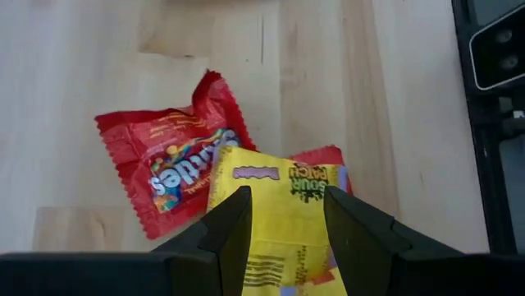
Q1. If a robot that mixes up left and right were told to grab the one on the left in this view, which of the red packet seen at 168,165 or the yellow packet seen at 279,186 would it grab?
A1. the yellow packet

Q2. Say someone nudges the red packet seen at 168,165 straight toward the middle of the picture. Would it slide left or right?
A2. right

